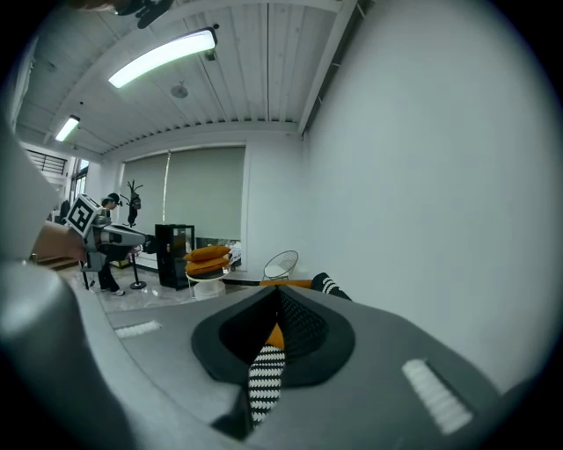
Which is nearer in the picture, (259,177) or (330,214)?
(330,214)

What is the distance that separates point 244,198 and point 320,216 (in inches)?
48.12

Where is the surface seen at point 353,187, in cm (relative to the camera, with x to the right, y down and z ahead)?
(51.9, -24.4, 86.1)

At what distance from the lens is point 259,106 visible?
1.564 meters

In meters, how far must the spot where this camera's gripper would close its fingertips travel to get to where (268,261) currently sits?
2.062

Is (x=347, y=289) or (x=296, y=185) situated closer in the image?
(x=347, y=289)

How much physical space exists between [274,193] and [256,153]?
2.460ft

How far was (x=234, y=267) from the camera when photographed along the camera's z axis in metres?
2.060

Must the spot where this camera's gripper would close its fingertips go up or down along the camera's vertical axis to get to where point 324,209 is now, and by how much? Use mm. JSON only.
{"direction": "up", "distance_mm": 183}

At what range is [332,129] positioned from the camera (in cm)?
110.1

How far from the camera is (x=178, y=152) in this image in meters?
2.069

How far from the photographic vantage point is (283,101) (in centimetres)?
145.9

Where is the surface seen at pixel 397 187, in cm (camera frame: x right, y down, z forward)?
(54.7, -16.1, 49.2)

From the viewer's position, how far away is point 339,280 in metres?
0.978

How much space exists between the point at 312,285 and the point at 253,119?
2522 millimetres

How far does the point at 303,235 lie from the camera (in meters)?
2.076

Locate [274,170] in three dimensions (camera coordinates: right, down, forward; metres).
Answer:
(-0.086, -0.829, 2.035)

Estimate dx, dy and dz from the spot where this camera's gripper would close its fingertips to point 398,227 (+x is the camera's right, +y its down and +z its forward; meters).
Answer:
(0.545, -0.029, 0.378)

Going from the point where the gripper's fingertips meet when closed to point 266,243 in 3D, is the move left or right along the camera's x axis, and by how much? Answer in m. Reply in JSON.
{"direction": "left", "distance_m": 0.217}

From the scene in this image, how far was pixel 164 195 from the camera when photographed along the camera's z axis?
6.893 ft

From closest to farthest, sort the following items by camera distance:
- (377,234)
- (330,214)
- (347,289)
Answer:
(377,234)
(347,289)
(330,214)

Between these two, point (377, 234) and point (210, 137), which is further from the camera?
point (210, 137)

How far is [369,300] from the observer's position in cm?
60.5

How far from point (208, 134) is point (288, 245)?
2323mm

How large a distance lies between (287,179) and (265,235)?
957mm

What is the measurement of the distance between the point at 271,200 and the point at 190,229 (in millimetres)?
1386

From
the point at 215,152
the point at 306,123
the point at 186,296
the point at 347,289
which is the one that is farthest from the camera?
the point at 215,152
